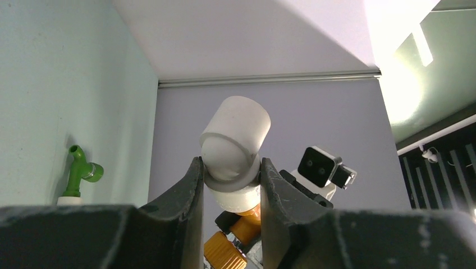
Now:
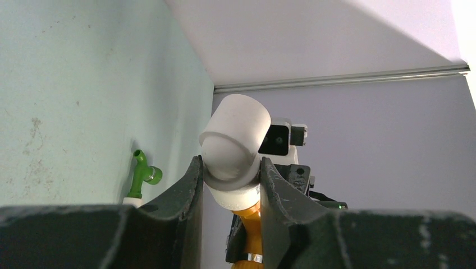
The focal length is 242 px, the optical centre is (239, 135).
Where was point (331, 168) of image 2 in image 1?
[273, 160]
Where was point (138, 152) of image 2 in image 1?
[75, 148]
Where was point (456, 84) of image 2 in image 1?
[371, 86]
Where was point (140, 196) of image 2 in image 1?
[78, 194]
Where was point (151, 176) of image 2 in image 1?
[91, 173]
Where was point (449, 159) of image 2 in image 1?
[367, 149]
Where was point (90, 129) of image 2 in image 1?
[15, 122]
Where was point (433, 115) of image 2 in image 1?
[356, 112]
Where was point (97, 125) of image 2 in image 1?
[23, 118]
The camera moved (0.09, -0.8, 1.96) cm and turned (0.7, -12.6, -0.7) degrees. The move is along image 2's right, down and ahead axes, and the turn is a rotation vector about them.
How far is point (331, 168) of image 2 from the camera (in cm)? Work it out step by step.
Same point in image 1: (273, 160)
Lens distortion: small
Corrected for the turn = (273, 160) rotated by (-0.7, 12.6, 0.7) degrees = (330, 165)
Shift in y = 165 - 168 = -3 px, too small to triangulate
Depth by eye: about 87.2 cm
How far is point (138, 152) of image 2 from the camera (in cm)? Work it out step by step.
Same point in image 1: (75, 148)
Lens distortion: small
Corrected for the turn = (75, 148) rotated by (-0.7, 12.6, 0.7) degrees = (143, 148)
Shift in x = 143 - 138 = 5 px, too small to triangulate
Depth by eye: about 49.4 cm
